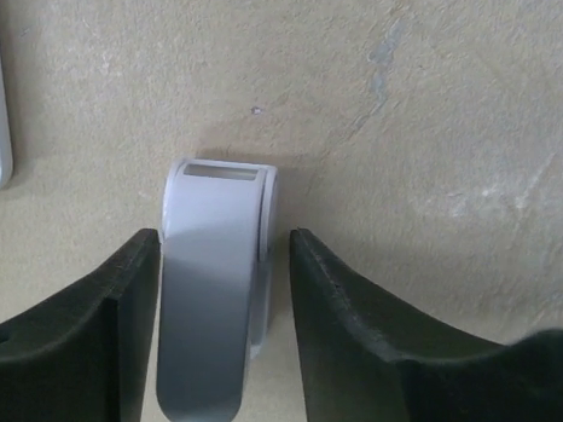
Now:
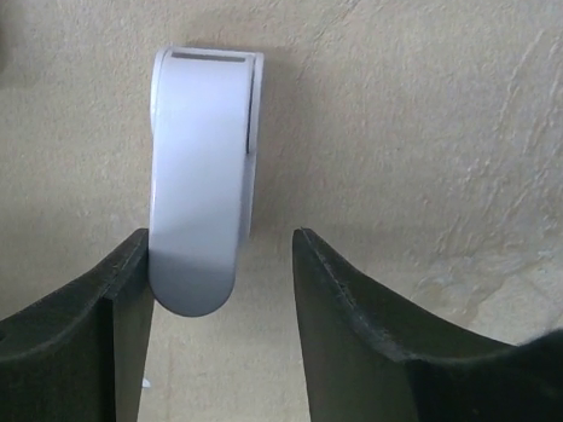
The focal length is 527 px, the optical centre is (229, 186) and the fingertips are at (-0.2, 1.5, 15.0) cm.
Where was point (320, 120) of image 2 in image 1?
[328, 234]
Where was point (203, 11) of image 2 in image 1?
[211, 129]
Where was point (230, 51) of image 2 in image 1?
[242, 163]
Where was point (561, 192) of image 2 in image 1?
out of view
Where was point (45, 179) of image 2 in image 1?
[60, 281]
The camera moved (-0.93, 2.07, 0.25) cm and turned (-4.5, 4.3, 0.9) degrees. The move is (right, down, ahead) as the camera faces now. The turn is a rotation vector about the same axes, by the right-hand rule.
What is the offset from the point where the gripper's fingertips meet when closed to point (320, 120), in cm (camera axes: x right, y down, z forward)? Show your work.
Same point in image 1: (328, 234)
Lens distortion: small
With the camera's turn undone = (328, 234) rotated by (4.5, -4.3, -0.9) degrees = (288, 191)
Shift in y = 191 - 120 = 71 px
Pixels from centre = 191 - 186 = 5 px
Depth = (focal length * move down - pixels from centre * move ahead) / shift = (527 * 2.07 - 5 * 0.25) / 71 = (1090.89 - 1.25) / 71 = 1089.64 / 71 = 15.3 cm
Right of the camera = (x - centre x) * depth / focal length = (320 - 229) * 15.3 / 527 = 2.6 cm
Down from the camera = (y - centre y) * depth / focal length = (120 - 186) * 15.3 / 527 = -1.9 cm
From the fingertips = (right, down, depth) - fingertips = (2.6, -1.9, 15.3) - (-0.2, 1.5, 15.0) = (2.8, -3.4, 0.3) cm
Would closing now pinch that exact spot? no
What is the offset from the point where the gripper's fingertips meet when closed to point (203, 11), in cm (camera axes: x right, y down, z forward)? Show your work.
Same point in image 1: (211, 129)
Lens distortion: small
With the camera's turn undone = (211, 129) rotated by (4.5, -4.3, -0.9) degrees = (170, 87)
Shift in y = 87 - 11 = 76 px
Pixels from centre = 87 - 186 = -99 px
Depth = (focal length * move down - pixels from centre * move ahead) / shift = (527 * 2.07 - (-99) * 0.25) / 76 = (1090.89 - (-24.75)) / 76 = 1115.64 / 76 = 14.7 cm
Right of the camera = (x - centre x) * depth / focal length = (203 - 229) * 14.7 / 527 = -0.7 cm
Down from the camera = (y - centre y) * depth / focal length = (11 - 186) * 14.7 / 527 = -4.9 cm
From the fingertips = (right, down, depth) - fingertips = (-0.7, -4.9, 14.7) - (-0.2, 1.5, 15.0) = (-0.5, -6.4, -0.3) cm
Would closing now pinch that exact spot? no
